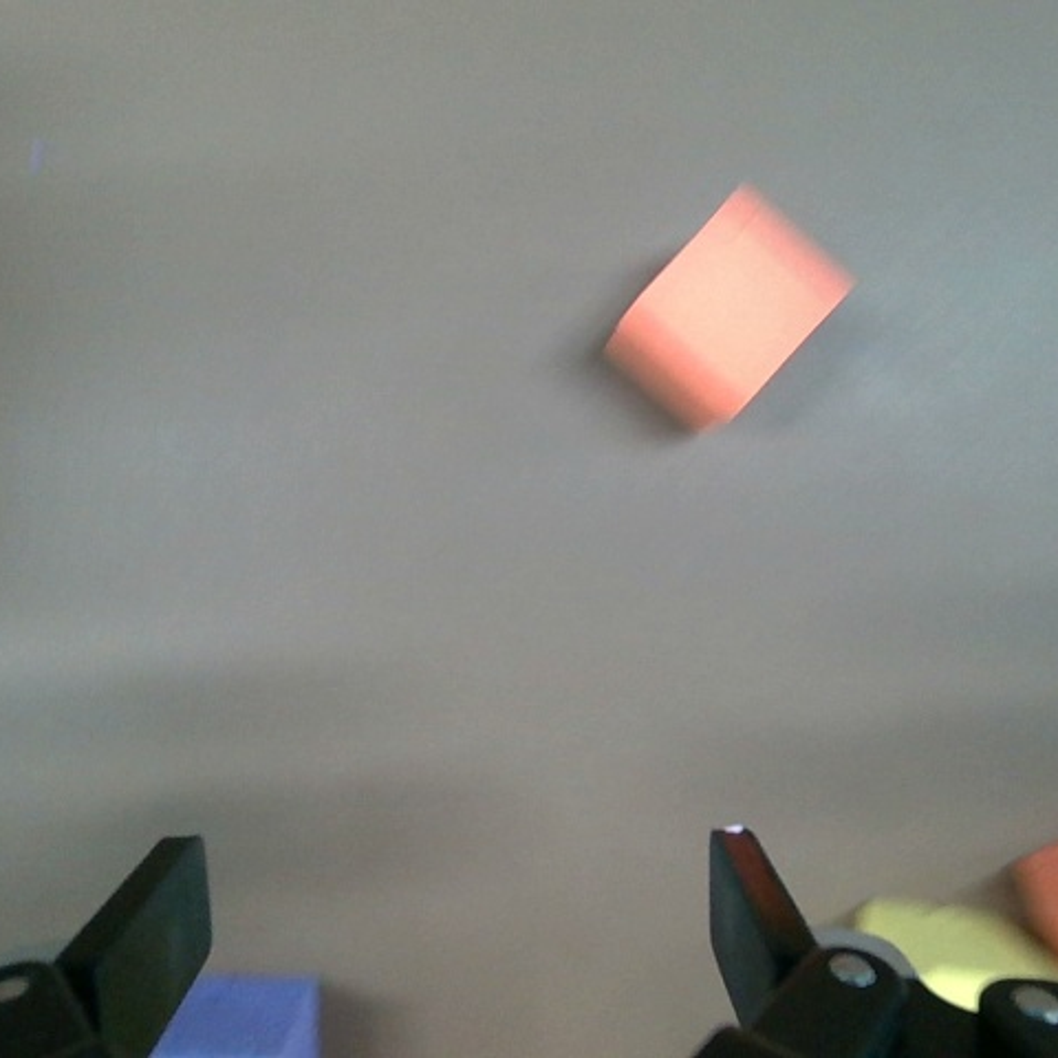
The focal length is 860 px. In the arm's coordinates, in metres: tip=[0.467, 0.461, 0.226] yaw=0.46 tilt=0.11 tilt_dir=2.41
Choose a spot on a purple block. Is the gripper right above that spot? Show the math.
Purple block: pixel (232, 1015)
Spot straight below the gripper: (511, 653)
Offset right in the image ≈ -0.127 m
Offset up in the image ≈ -0.159 m
Image right, in the arm's axes = (cos(yaw), sin(yaw)) = (cos(0.46), sin(0.46)) = (0.896, 0.444)
Image up, in the arm's axes = (-sin(yaw), cos(yaw)) = (-0.444, 0.896)
Move = offset right * image right + offset up * image up = -0.127 * (0.896, 0.444) + (-0.159) * (-0.444, 0.896) = (-0.043, -0.199) m
New position = tip + move = (0.467, 0.461) + (-0.043, -0.199) = (0.424, 0.262) m
Length of the move = sqrt((-0.043)^2 + (-0.199)^2) = 0.204 m
Lined up (within 0.02 m)? 0.204 >= 0.02, so no
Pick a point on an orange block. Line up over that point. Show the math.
Orange block: pixel (750, 287)
Spot straight below the gripper: (511, 653)
Offset right in the image ≈ 0.098 m
Offset up in the image ≈ 0.152 m
Image right, in the arm's axes = (cos(yaw), sin(yaw)) = (cos(0.46), sin(0.46)) = (0.896, 0.444)
Image up, in the arm's axes = (-sin(yaw), cos(yaw)) = (-0.444, 0.896)
Move = offset right * image right + offset up * image up = 0.098 * (0.896, 0.444) + 0.152 * (-0.444, 0.896) = (0.020, 0.180) m
New position = tip + move = (0.467, 0.461) + (0.020, 0.180) = (0.487, 0.641) m
Length of the move = sqrt(0.020^2 + 0.180^2) = 0.181 m
Lined up to begin with (within 0.02 m)? 0.181 >= 0.02, so no
